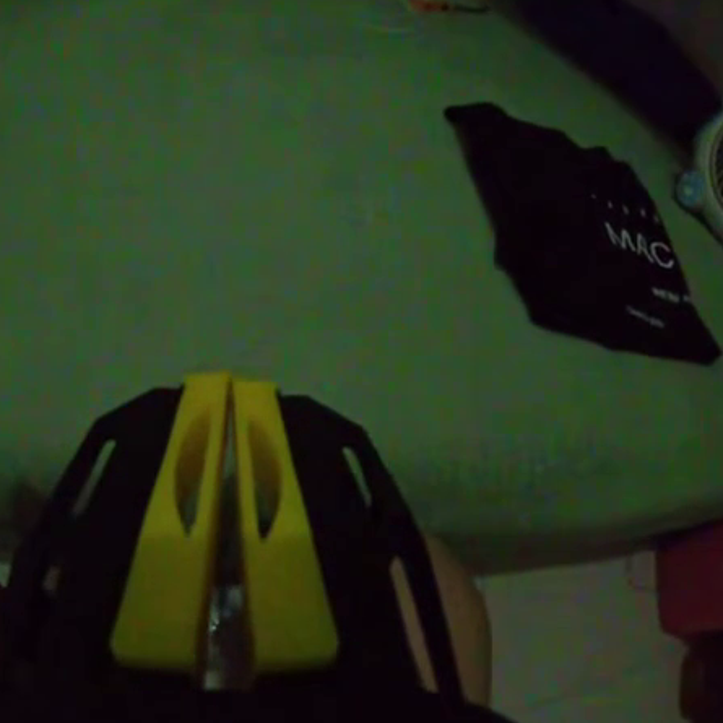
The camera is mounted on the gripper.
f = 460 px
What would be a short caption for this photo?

Black printed garment on a green bed

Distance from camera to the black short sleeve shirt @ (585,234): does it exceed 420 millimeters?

Yes

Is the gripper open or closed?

It is nearly closed, with only a narrow gap between its jaws.

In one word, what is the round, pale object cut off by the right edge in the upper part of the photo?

Fan

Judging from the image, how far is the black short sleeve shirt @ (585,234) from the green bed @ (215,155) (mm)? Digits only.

648

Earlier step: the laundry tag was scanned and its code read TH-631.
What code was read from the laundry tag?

TH-631

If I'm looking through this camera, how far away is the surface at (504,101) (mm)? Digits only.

1090

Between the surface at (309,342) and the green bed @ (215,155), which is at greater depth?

green bed @ (215,155)

